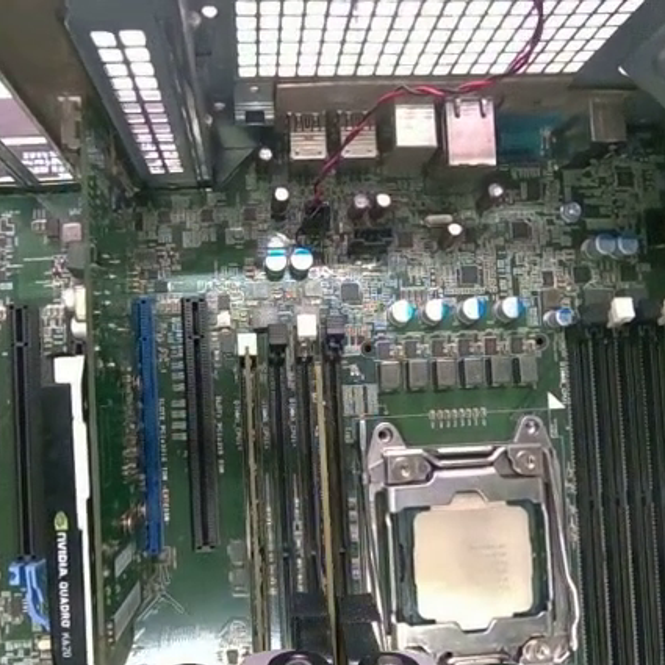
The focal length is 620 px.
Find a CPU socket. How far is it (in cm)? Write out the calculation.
Position in the image: (463, 535)
Endpoints: (363, 553), (566, 544)
Span in the image = √((566 − 363)² + (553 − 544)²) = 203 px
Actual span ≈ 7.6 cm
Distance = focal length × actual span ÷ span in the image = 620 × 7.6 ÷ 203 = 23.2 cm
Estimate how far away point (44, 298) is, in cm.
22.5
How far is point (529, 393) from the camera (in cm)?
23.4
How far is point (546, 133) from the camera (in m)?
0.234
